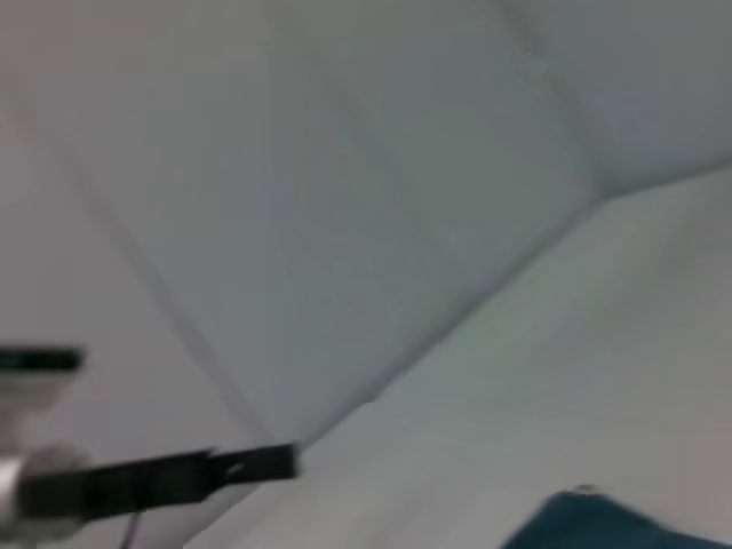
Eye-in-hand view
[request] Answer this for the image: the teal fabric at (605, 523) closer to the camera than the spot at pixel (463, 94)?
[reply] yes
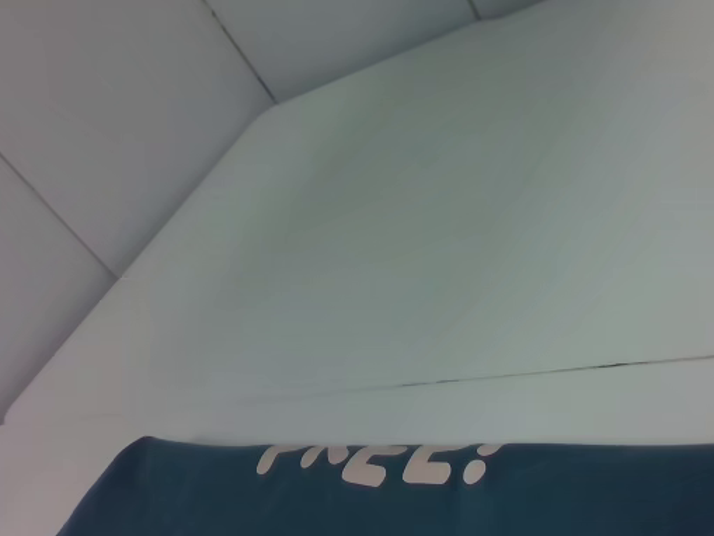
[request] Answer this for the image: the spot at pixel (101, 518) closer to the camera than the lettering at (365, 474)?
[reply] no
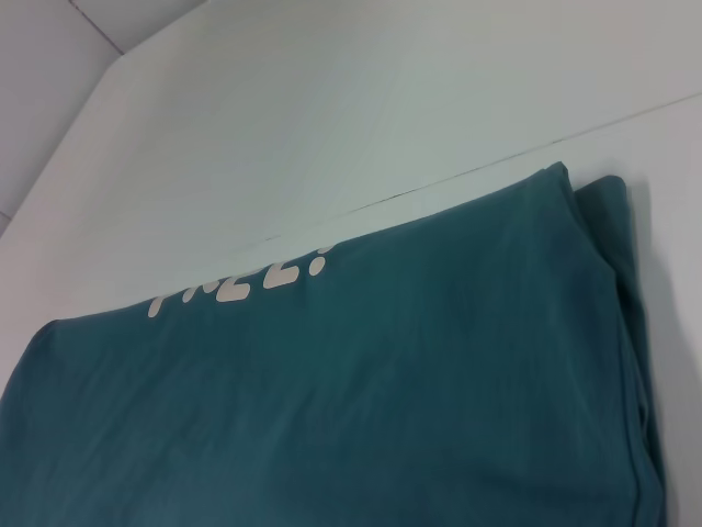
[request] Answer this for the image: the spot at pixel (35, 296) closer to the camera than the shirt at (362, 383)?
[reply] no
